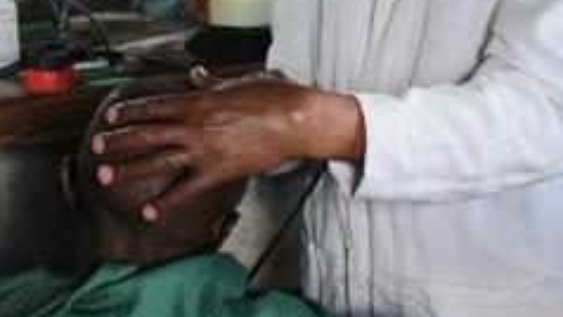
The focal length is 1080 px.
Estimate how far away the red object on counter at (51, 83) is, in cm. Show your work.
Endpoints: (20, 82), (76, 80)
Physical size: about 8.8 cm
Size in pixels = sqrt((76 - 20)^2 + (82 - 80)^2) = 56 px
Distance = focal length * physical size / size in pixels = 1080 * 8.8 / 56 = 169.7 cm
